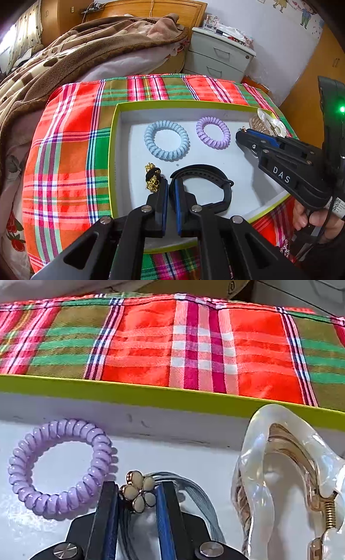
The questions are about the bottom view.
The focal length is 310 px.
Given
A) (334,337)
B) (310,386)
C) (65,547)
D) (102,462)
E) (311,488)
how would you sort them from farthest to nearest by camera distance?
(334,337) → (310,386) → (102,462) → (311,488) → (65,547)

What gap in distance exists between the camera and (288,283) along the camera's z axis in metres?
0.684

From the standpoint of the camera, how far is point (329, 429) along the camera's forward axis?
0.439 feet

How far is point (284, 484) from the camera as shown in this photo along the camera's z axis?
5.53 inches

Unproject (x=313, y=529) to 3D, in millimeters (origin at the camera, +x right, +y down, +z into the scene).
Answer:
(68, 51, 127)

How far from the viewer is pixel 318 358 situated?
196 millimetres

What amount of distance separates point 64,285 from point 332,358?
380 mm

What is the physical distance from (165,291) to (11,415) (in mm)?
486

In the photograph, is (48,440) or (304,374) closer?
(48,440)

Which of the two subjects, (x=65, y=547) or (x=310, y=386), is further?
(x=310, y=386)

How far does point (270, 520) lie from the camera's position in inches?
3.79

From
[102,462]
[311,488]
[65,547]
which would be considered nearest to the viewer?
[65,547]

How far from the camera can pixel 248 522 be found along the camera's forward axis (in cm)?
10.4

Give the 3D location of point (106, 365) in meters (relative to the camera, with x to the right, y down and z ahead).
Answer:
(-0.040, -0.034, 0.183)

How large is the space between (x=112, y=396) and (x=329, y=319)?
20.1 centimetres

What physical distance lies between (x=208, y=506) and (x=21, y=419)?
0.110m

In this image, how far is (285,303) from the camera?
723 mm

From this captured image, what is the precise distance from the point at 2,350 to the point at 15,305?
63 mm

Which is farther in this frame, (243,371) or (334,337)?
(334,337)

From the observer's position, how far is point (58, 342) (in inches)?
7.79

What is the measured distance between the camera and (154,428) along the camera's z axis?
148mm

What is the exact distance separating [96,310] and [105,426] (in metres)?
0.116

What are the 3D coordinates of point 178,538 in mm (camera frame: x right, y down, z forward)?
(2, 35, 85)
